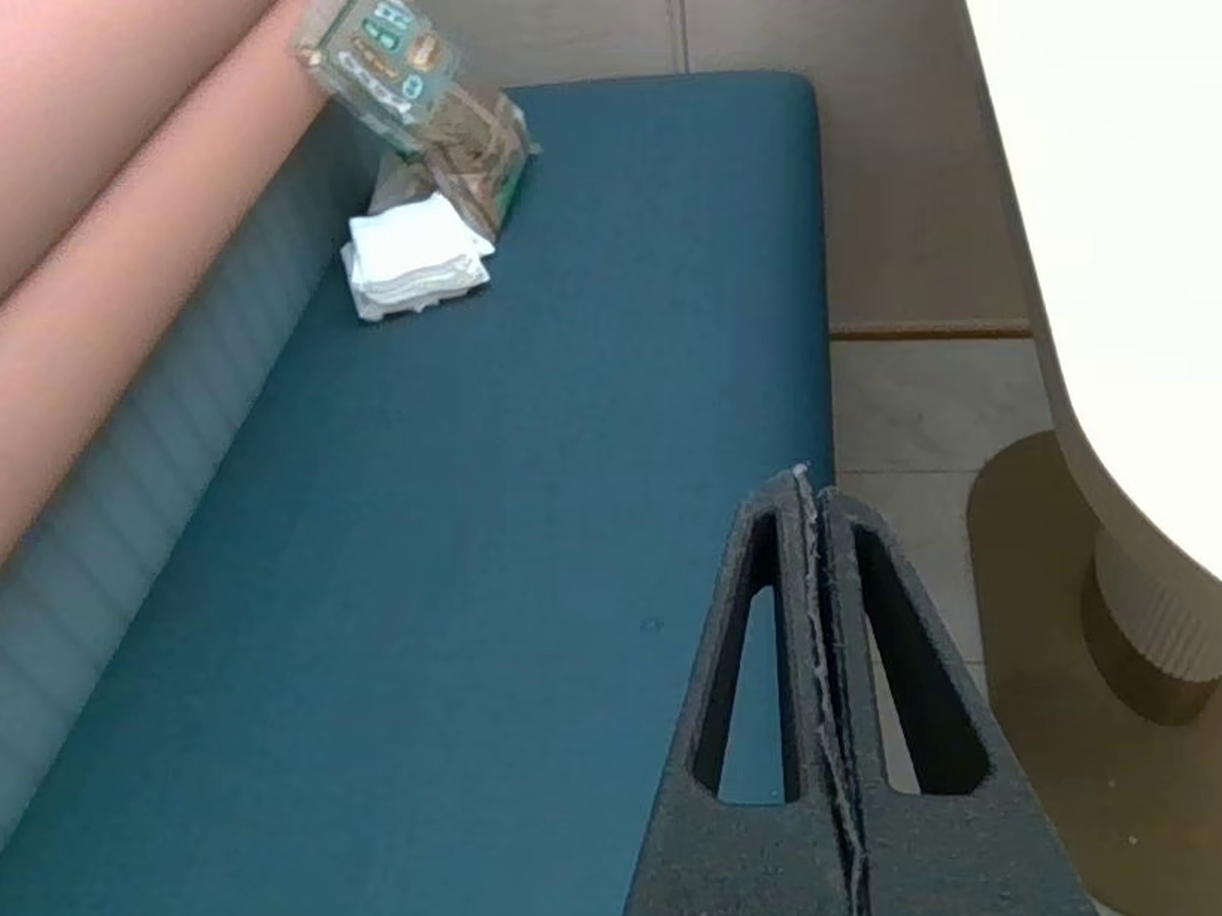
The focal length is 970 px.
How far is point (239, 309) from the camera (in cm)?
87.3
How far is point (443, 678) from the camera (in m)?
0.67
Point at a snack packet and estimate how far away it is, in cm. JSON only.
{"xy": [414, 91], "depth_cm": 97.4}
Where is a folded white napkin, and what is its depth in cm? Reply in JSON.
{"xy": [414, 260], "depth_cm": 94.7}
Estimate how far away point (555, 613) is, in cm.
69.8
